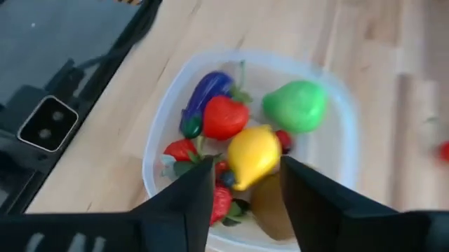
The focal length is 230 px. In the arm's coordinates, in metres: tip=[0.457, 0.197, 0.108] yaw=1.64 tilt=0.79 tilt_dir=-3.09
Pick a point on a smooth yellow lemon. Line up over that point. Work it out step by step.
Smooth yellow lemon: at (253, 155)
Going straight down, the gripper lands at: (240, 191)
Error right in the image ≈ 0.010 m
Error up in the image ≈ 0.026 m
Image right, in the arm's axes = (cos(yaw), sin(yaw)) = (cos(1.64), sin(1.64)) = (-0.069, 0.998)
Image up, in the arm's axes = (-sin(yaw), cos(yaw)) = (-0.998, -0.069)
Move = error right * image right + error up * image up = 0.010 * (-0.069, 0.998) + 0.026 * (-0.998, -0.069) = (-0.027, 0.008) m
Goal = tip + move = (0.457, 0.197) + (-0.027, 0.008) = (0.430, 0.205) m
Distance to move = sqrt((-0.027)^2 + 0.008^2) = 0.028 m
Lined up to begin with (within 0.02 m)? 0.028 >= 0.02, so no
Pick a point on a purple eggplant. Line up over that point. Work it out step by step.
Purple eggplant: at (204, 94)
Going straight down, the gripper lands at: (240, 191)
Error right in the image ≈ -0.032 m
Error up in the image ≈ 0.085 m
Image right, in the arm's axes = (cos(yaw), sin(yaw)) = (cos(1.64), sin(1.64)) = (-0.069, 0.998)
Image up, in the arm's axes = (-sin(yaw), cos(yaw)) = (-0.998, -0.069)
Move = error right * image right + error up * image up = -0.032 * (-0.069, 0.998) + 0.085 * (-0.998, -0.069) = (-0.083, -0.038) m
Goal = tip + move = (0.457, 0.197) + (-0.083, -0.038) = (0.374, 0.159) m
Distance to move = sqrt((-0.083)^2 + (-0.038)^2) = 0.091 m
Lined up to begin with (within 0.02 m)? 0.091 >= 0.02, so no
